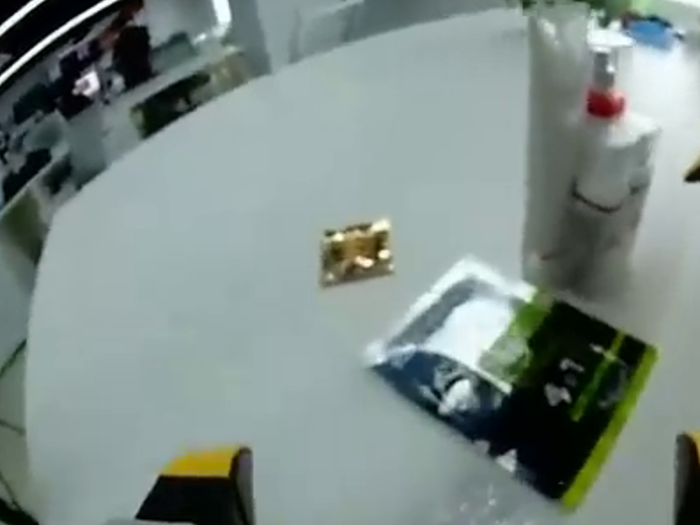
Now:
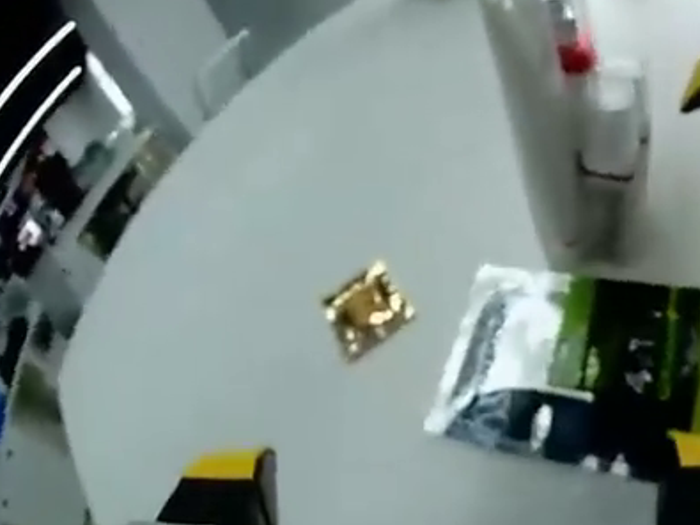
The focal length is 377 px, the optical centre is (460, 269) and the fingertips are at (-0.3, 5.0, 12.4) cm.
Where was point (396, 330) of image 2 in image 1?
[372, 276]
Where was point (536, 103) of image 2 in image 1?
[551, 127]
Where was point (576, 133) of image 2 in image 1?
[578, 163]
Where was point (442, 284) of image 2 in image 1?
[427, 256]
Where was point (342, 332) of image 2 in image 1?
[328, 262]
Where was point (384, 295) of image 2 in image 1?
[377, 247]
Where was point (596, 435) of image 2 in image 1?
[499, 423]
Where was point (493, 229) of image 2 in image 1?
[487, 229]
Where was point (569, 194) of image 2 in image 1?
[558, 214]
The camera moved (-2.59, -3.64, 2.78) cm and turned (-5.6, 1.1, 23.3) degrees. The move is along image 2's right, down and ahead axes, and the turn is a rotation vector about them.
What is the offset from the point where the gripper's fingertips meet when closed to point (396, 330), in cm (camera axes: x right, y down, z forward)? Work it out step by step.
Same point in image 1: (372, 276)
Lens distortion: small
Without the rotation = (372, 276) rotated by (5.6, -1.1, -23.3) degrees = (367, 276)
Shift in y = 276 - 330 = -54 px
Pixels from centre = 276 - 269 = 7 px
Depth = (focal length * move down - pixels from centre * move ahead) / shift = (377 * (-3.64) - 7 * 2.78) / (-54) = (-1372.28 - 19.46) / (-54) = -1391.74 / (-54) = 25.8 cm
Right of the camera = (x - centre x) * depth / focal length = (396 - 460) * 25.8 / 377 = -4.4 cm
Down from the camera = (y - centre y) * depth / focal length = (330 - 269) * 25.8 / 377 = 4.2 cm
Offset = (right, down, depth) - fingertips = (-4.4, 4.2, 25.8) - (-0.3, 5.0, 12.4) = (-4.1, -0.8, 13.4) cm
Is that point where the fingertips would close? no
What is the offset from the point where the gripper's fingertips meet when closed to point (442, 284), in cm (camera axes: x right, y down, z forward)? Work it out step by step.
Same point in image 1: (427, 256)
Lens distortion: small
Without the rotation = (427, 256) rotated by (5.6, -1.1, -23.3) degrees = (410, 236)
Shift in y = 236 - 284 = -48 px
Pixels from centre = 236 - 269 = -33 px
Depth = (focal length * move down - pixels from centre * move ahead) / shift = (377 * (-3.64) - (-33) * 2.78) / (-48) = (-1372.28 - (-91.74)) / (-48) = -1280.54 / (-48) = 26.7 cm
Right of the camera = (x - centre x) * depth / focal length = (442 - 460) * 26.7 / 377 = -1.3 cm
Down from the camera = (y - centre y) * depth / focal length = (284 - 269) * 26.7 / 377 = 1.1 cm
Offset = (right, down, depth) - fingertips = (-1.3, 1.1, 26.7) - (-0.3, 5.0, 12.4) = (-1.0, -3.9, 14.3) cm
Is that point where the fingertips would close? no
